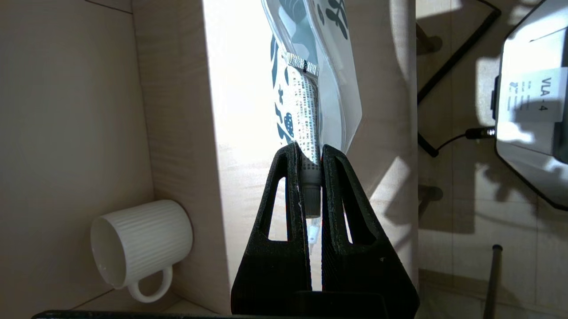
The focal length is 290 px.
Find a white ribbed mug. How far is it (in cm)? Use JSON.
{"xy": [143, 234], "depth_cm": 34.3}
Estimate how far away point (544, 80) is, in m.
0.546
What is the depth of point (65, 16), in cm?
34.7
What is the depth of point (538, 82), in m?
0.550
